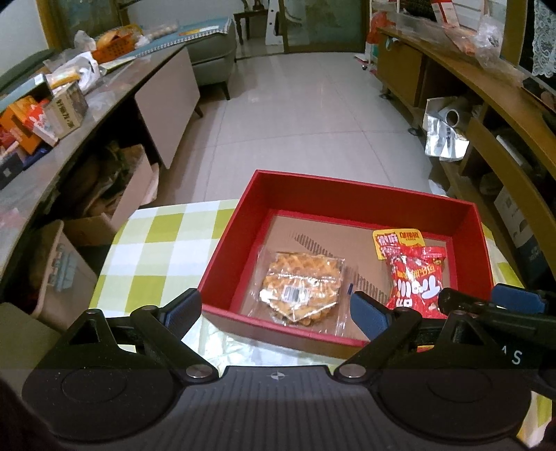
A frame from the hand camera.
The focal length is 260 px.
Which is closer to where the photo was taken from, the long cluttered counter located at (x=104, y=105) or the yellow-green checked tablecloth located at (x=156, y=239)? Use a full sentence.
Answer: Of the long cluttered counter located at (x=104, y=105) and the yellow-green checked tablecloth located at (x=156, y=239), the shallower in depth is the yellow-green checked tablecloth.
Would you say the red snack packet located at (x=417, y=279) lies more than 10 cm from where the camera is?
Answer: Yes.
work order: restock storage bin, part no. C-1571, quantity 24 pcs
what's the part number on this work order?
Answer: the part number is C-1571.
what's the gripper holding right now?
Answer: nothing that i can see
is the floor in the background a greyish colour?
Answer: yes, the floor back there is grey.
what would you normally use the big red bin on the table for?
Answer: it's normally used for holding or carrying things.
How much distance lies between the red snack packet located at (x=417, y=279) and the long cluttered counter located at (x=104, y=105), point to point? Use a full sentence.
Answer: The red snack packet located at (x=417, y=279) and the long cluttered counter located at (x=104, y=105) sit about 68.6 cm from each other.
